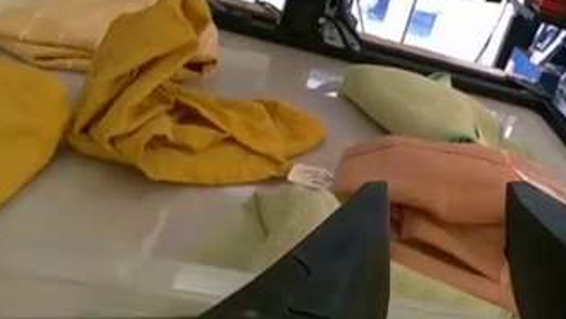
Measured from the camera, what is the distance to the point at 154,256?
1.175 feet

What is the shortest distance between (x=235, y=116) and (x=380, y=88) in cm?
17.8

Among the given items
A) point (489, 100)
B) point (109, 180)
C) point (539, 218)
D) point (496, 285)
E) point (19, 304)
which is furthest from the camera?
point (489, 100)

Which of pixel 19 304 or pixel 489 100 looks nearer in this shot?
pixel 19 304

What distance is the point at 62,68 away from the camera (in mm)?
538

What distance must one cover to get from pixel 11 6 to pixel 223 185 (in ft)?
1.02

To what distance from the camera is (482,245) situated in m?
0.37

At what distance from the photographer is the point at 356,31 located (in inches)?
30.24

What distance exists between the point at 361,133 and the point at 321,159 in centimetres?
7.9

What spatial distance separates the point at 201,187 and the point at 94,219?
7.7 centimetres

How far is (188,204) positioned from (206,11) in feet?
0.64

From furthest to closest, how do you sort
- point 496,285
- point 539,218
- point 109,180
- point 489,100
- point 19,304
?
point 489,100 → point 109,180 → point 496,285 → point 19,304 → point 539,218

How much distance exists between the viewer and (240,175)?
44.0cm

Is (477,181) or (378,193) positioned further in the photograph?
(477,181)

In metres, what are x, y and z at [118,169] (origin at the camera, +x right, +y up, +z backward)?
(-0.111, -0.006, -0.424)

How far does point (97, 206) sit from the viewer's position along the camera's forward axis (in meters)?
0.39

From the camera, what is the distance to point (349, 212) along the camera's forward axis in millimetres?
90

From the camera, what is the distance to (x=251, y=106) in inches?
19.16

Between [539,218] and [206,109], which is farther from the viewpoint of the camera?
[206,109]

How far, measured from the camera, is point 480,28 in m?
2.86

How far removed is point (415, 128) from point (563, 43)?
2888 mm

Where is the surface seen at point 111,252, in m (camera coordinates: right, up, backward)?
(-0.095, -0.052, -0.352)

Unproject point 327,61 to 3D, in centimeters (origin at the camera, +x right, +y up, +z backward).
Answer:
(5.9, 12.9, -73.3)
